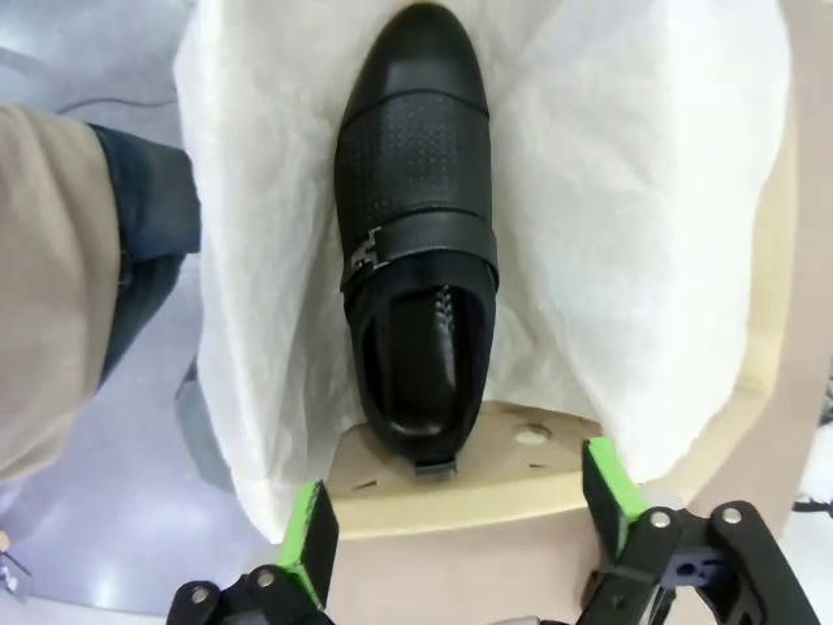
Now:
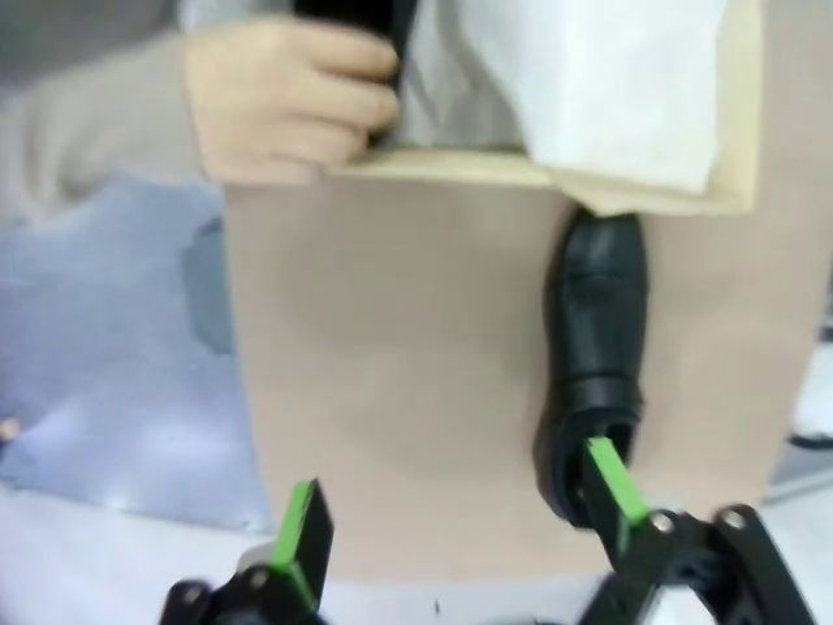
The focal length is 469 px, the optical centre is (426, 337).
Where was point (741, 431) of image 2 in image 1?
hidden
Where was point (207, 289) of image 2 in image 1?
[201, 430]
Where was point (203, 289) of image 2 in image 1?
[196, 430]
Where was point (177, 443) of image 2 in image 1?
[176, 549]
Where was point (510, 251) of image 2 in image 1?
hidden
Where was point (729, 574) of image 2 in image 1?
on the gripper
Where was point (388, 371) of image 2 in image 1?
[444, 582]
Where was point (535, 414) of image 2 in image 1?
[571, 584]
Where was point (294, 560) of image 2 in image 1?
on the gripper
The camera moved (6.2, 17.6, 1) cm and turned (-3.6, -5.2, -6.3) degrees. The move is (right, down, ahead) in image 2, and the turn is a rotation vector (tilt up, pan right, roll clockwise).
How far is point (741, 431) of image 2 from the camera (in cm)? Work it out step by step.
In image 1: hidden, so can't triangulate
Estimated depth ≈ 43.5 cm
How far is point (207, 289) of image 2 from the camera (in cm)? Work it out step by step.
In image 1: (201, 430)
Lens distortion: too large to triangulate
Estimated depth ≈ 86.5 cm
